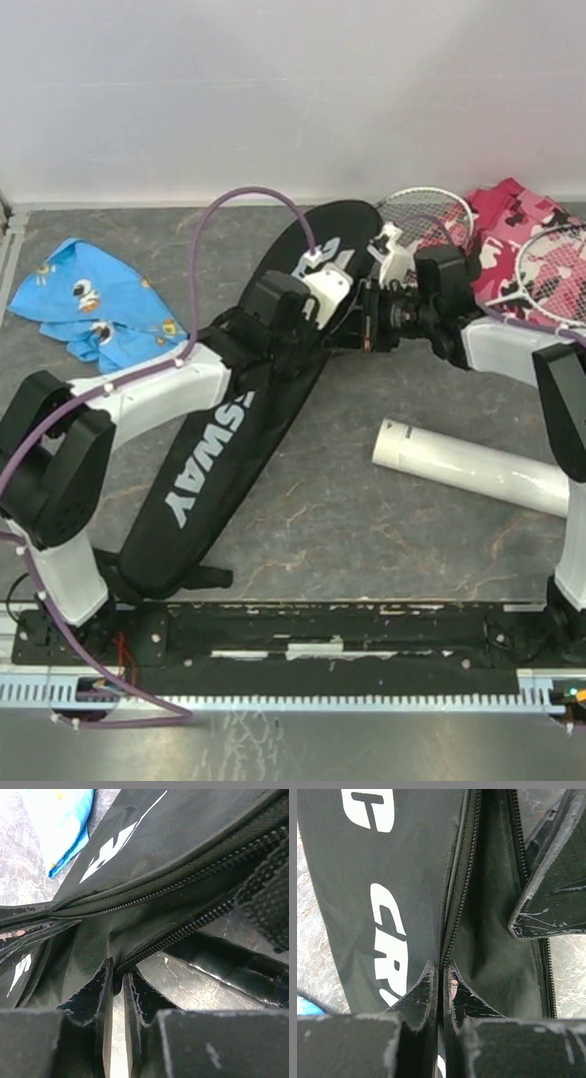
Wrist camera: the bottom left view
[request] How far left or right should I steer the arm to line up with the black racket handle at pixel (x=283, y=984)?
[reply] right: 3 inches
